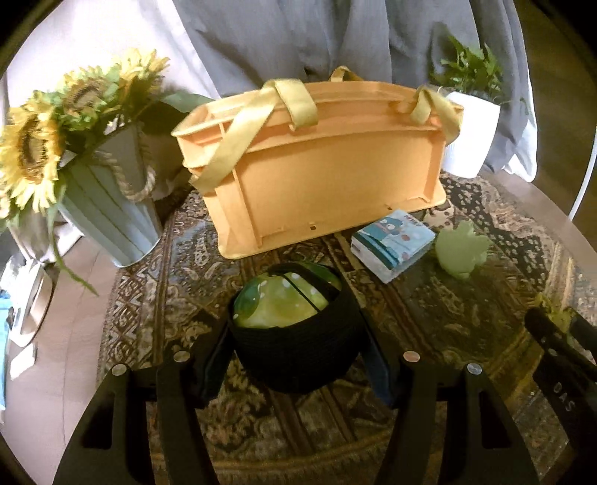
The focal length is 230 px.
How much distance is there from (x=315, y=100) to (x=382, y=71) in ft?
0.932

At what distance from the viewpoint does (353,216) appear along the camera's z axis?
9.48 inches

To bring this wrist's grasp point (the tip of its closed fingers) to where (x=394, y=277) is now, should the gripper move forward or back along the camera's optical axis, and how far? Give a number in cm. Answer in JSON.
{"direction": "forward", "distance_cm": 6.4}

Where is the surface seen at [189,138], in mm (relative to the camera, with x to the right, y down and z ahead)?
(-76, -82, 137)

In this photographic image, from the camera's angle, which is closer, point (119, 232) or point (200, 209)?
point (119, 232)

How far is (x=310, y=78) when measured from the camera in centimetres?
30.5

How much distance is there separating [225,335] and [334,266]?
14.8 centimetres

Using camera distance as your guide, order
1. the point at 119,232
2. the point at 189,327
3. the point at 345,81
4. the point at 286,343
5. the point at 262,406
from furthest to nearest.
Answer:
the point at 345,81
the point at 119,232
the point at 189,327
the point at 262,406
the point at 286,343

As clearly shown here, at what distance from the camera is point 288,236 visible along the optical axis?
0.757 feet

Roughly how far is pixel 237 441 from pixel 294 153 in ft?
0.741

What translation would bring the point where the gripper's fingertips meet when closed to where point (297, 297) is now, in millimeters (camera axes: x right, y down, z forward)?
(1, -19, -48)

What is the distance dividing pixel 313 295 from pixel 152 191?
0.839 feet

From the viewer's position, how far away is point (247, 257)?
0.238 m

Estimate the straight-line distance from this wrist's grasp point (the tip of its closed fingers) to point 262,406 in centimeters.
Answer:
7.9

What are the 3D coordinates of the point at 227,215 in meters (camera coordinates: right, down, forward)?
(-0.063, -0.034, 0.203)

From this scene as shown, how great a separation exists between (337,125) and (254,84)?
279 mm

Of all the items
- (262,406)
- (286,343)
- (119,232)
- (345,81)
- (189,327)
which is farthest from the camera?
(345,81)

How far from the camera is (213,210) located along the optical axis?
0.720ft

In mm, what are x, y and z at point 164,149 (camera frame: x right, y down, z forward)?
(-224, -177, 315)

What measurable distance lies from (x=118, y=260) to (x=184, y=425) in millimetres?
294

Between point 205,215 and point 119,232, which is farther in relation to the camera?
point 205,215

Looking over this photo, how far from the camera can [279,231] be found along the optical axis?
0.767 ft

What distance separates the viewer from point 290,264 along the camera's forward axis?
98 millimetres

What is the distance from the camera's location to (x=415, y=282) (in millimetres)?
192

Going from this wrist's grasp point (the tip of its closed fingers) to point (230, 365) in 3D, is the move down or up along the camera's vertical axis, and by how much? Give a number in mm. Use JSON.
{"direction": "down", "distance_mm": 54}

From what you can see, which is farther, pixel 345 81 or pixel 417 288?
pixel 345 81

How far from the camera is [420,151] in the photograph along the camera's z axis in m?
0.203
